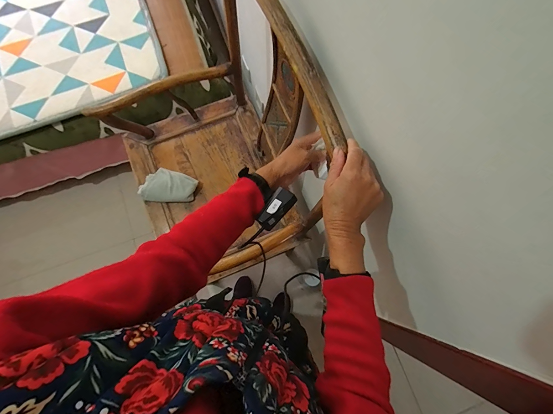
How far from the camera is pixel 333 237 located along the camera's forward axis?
1.246 ft

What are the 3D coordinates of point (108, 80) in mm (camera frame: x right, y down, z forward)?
(-637, -479, 1065)

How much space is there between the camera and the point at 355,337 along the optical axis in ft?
1.09

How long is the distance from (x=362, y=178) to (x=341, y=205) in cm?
4.5

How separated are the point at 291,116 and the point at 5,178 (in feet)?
4.36

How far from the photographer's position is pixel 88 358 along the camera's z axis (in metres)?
0.19

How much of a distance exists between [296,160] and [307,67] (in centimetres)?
14.5

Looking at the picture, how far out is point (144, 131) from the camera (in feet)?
3.04

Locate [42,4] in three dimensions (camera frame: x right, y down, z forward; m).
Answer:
(-0.935, -0.809, 1.118)

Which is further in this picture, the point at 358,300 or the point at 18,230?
the point at 18,230

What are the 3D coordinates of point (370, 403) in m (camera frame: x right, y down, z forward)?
(0.097, 0.202, 0.289)

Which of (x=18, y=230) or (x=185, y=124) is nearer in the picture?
(x=185, y=124)

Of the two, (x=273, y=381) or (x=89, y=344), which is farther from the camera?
(x=273, y=381)

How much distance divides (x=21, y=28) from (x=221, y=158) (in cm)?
98.4

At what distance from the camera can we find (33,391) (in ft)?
0.53

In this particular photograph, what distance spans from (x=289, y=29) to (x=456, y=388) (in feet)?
5.26

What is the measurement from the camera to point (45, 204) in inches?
58.03

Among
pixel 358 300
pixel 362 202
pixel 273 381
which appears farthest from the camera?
pixel 362 202

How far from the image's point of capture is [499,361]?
31.3 cm

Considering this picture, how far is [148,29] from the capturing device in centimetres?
109.0

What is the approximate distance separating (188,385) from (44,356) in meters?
0.09

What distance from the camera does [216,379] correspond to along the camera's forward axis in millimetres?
205

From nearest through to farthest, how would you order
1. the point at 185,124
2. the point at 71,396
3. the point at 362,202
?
the point at 71,396 < the point at 362,202 < the point at 185,124
